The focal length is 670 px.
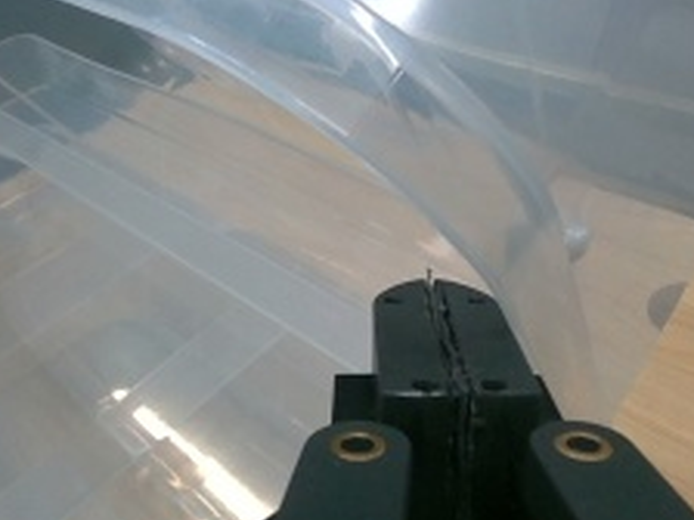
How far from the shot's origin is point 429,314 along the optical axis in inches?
4.50

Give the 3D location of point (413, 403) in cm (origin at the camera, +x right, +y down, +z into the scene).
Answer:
(0.8, 1.8, 8.1)

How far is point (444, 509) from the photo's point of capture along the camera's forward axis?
0.271 feet

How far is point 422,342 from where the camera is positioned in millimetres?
95

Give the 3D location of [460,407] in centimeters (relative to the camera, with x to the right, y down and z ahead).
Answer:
(1.4, 1.8, 8.1)

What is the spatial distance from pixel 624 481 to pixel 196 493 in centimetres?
26.6

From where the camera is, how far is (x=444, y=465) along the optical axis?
0.269 ft

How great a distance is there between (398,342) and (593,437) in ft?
0.102

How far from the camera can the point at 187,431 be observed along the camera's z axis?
12.66 inches

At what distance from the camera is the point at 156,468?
310 mm

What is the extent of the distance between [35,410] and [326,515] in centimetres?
32.8

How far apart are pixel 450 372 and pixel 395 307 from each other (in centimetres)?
2.9

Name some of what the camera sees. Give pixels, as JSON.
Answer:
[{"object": "curved lid", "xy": [339, 75]}]

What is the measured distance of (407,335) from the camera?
9.9 centimetres

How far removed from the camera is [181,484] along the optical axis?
0.303 metres
